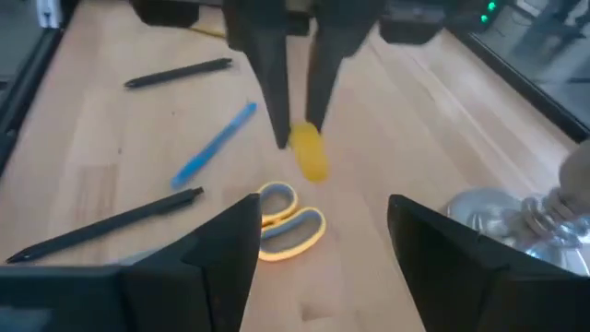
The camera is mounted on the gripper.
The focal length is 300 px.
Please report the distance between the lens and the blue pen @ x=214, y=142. It's 32 centimeters away.
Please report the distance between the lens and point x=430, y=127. It's 42 centimeters away.
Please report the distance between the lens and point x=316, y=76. It's 16 centimeters away.
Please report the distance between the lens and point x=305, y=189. It's 31 centimeters away.
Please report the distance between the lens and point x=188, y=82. It's 39 centimeters away.
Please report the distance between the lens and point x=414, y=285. It's 9 centimeters away.
